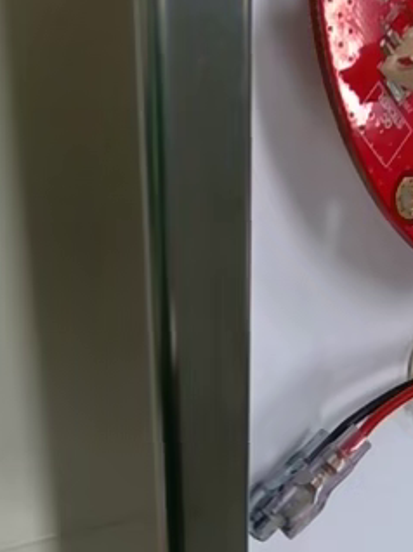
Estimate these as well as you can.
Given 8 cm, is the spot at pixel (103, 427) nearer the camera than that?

no

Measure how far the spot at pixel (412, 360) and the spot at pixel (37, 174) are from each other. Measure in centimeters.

9.2 cm

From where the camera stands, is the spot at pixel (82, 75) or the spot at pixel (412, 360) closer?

the spot at pixel (82, 75)

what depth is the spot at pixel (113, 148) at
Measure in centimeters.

11.3 cm

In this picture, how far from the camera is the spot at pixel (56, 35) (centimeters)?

10.6 cm

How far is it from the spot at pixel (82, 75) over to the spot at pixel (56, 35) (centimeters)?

0.7 cm

